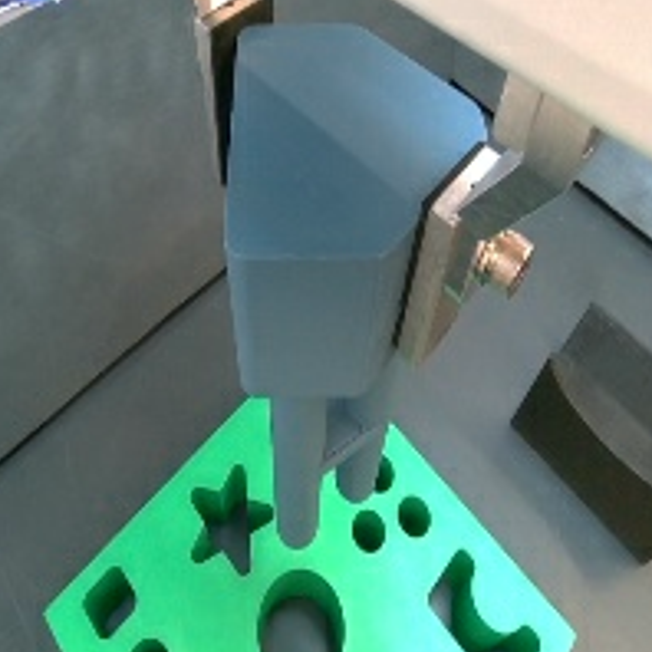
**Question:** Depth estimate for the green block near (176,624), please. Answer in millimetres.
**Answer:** I'd estimate 299 millimetres.

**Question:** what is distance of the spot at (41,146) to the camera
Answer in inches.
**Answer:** Roughly 13.4 inches.

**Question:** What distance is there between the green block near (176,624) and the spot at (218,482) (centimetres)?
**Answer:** Around 7.1 centimetres.

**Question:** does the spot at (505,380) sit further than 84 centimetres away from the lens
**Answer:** no

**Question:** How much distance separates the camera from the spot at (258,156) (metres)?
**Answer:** It's about 0.133 metres away.

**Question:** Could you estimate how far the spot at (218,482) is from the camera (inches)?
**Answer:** About 13.4 inches.

